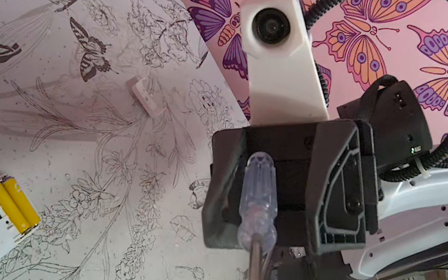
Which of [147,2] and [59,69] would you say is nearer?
[59,69]

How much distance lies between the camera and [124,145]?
46.3 cm

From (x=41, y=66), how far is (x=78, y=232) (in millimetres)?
178

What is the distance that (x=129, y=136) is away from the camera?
0.48 metres

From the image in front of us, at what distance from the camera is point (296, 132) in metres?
0.20

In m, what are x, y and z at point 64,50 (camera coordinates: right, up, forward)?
(-0.195, 0.105, 0.441)

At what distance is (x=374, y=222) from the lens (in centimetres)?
20.9

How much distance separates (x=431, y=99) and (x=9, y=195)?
0.76 metres

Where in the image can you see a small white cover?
(145,91)

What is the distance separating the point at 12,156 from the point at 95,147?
3.73 inches

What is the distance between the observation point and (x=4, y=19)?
0.39 metres

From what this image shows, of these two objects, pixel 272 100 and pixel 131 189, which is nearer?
pixel 272 100

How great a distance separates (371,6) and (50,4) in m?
0.60

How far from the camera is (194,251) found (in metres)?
0.49

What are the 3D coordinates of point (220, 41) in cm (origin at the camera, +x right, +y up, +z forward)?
(-0.8, 22.8, 84.7)

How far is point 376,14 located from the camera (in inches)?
27.74

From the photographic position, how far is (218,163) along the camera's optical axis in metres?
0.18

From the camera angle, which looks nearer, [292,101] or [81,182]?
[292,101]
